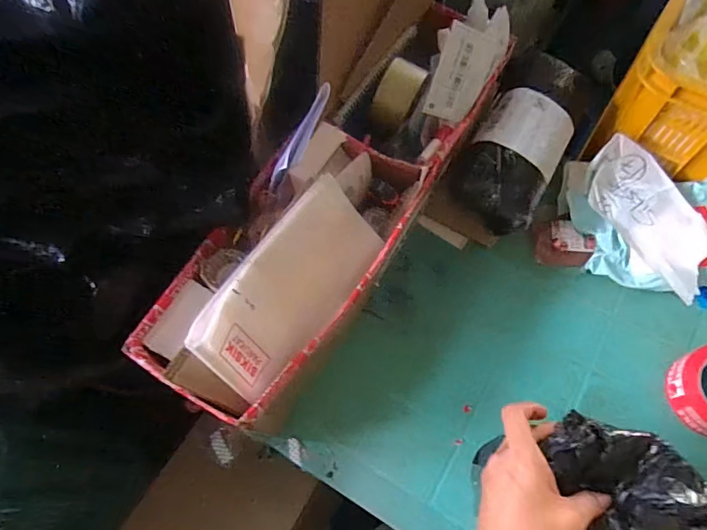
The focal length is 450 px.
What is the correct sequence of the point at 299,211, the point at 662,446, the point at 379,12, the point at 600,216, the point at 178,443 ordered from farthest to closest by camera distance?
1. the point at 178,443
2. the point at 600,216
3. the point at 379,12
4. the point at 299,211
5. the point at 662,446

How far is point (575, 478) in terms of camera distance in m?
0.343

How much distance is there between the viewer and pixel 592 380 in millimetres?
574

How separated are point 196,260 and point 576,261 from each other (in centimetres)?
51.5

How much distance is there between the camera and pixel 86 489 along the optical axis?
0.573 meters

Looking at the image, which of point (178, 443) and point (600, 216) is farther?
point (178, 443)

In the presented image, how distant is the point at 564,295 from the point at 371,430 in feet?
1.090

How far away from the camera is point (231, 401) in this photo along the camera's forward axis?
18.07 inches

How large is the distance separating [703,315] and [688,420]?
0.155 meters

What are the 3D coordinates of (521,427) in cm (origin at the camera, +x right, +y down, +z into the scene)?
(13.7, 13.3, 35.7)

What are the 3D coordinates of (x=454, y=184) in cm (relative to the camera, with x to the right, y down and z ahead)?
(13.9, -11.0, 61.9)

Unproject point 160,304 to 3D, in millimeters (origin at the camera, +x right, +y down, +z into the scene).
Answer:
(-205, 43, 495)

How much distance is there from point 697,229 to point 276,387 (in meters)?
0.586

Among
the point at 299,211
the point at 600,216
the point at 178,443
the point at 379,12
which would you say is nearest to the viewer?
the point at 299,211

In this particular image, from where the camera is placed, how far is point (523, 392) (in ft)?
1.901

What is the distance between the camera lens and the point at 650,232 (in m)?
0.605

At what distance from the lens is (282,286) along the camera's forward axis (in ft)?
1.605

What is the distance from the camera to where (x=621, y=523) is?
33.6 cm

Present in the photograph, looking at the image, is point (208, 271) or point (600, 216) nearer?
point (208, 271)

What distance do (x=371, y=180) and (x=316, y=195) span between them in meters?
0.101

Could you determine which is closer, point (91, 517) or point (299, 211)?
point (299, 211)

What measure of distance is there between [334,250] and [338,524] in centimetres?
84.6

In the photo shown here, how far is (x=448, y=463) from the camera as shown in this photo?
1.797 feet
